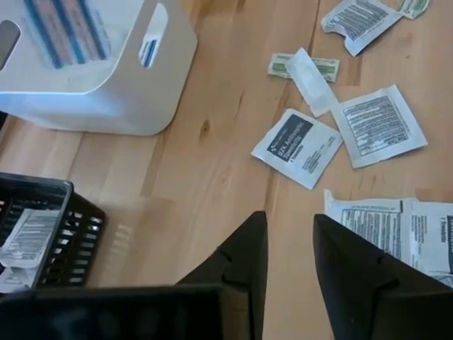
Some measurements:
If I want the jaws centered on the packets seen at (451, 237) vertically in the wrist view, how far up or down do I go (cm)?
down by 4.5
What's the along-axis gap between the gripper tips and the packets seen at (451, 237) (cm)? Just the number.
6.4
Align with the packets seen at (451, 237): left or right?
right
